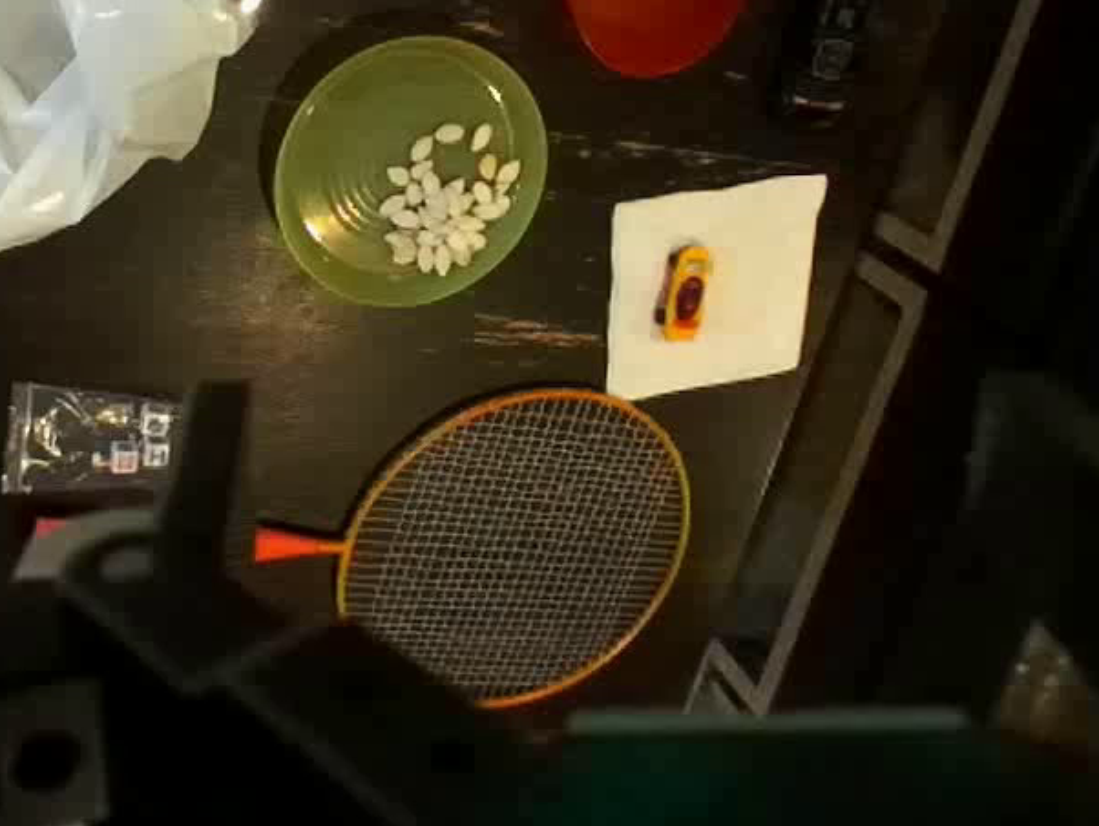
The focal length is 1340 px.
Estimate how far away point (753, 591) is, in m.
1.698
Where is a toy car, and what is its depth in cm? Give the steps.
Location: (687, 267)
Opposite edges: (672, 341), (694, 244)
Apparent size = sqrt((694 - 672)^2 + (341 - 244)^2) = 99 px
Actual size ≈ 7.4 cm
Depth = focal length * actual size / apparent size = 1340 * 7.4 / 99 = 100.2 cm
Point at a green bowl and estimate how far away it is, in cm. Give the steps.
Location: (418, 84)
Opposite edges: (309, 273), (512, 70)
Apparent size = sqrt((512 - 309)^2 + (273 - 70)^2) = 287 px
Actual size ≈ 18.8 cm
Depth = focal length * actual size / apparent size = 1340 * 18.8 / 287 = 87.8 cm
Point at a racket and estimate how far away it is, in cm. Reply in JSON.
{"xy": [508, 550], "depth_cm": 104.6}
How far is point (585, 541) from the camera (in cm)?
106.5
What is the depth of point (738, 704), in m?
1.712
